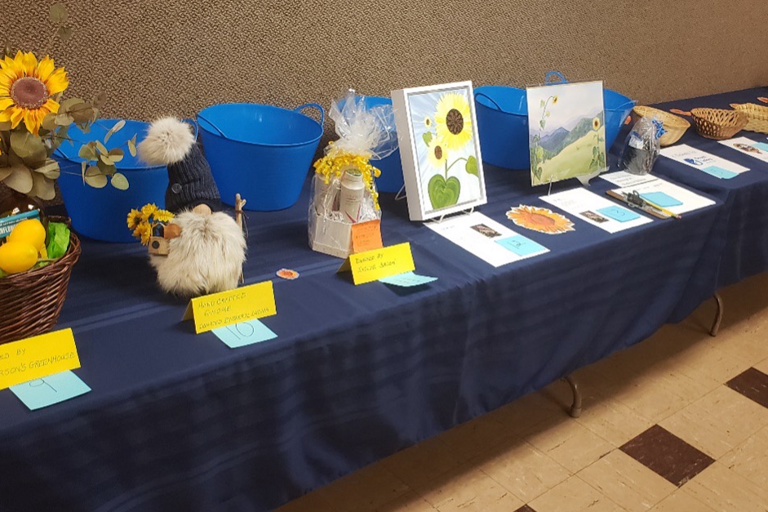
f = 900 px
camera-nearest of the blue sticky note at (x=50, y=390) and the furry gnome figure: blue sticky note
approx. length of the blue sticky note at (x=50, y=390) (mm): 84
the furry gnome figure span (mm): 236
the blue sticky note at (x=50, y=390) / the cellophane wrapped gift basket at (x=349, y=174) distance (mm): 512
